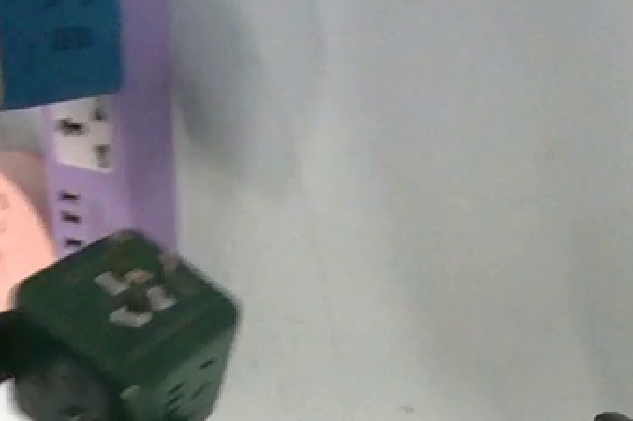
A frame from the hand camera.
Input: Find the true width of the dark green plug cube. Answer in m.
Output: 0.070
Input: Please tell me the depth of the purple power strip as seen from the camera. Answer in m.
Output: 0.333
